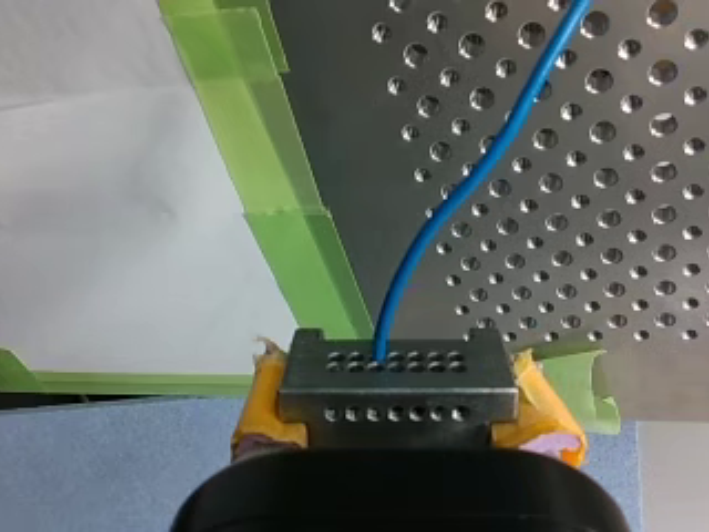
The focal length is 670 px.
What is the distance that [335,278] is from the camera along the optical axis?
33.3 centimetres

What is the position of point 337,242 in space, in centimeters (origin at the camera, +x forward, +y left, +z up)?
(31.5, 0.8, 1.1)

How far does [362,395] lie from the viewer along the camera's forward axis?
4.35 inches

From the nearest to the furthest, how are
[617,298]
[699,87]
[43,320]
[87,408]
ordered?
[699,87], [617,298], [43,320], [87,408]

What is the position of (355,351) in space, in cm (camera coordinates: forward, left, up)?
(12.1, 0.0, -1.6)

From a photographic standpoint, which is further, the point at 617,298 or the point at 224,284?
the point at 224,284

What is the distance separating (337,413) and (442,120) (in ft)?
0.547

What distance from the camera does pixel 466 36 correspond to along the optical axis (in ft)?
0.753

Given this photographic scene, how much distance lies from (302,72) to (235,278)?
0.135 metres

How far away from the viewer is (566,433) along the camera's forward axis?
111mm

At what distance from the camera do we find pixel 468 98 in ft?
0.803

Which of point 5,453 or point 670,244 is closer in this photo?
point 670,244

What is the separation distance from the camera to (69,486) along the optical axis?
0.515 metres

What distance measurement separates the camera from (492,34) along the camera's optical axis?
0.226 meters

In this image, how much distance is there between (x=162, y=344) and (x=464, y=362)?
33.8 cm

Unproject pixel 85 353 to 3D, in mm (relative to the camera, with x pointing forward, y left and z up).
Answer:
(456, 180, -59)

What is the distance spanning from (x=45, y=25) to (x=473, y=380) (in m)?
0.250

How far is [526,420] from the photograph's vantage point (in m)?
0.112

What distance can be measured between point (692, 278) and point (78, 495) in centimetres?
45.8

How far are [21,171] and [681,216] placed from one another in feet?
1.020

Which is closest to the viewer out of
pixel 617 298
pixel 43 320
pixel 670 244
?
pixel 670 244

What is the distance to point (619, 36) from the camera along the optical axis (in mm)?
216

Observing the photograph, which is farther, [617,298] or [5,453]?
[5,453]
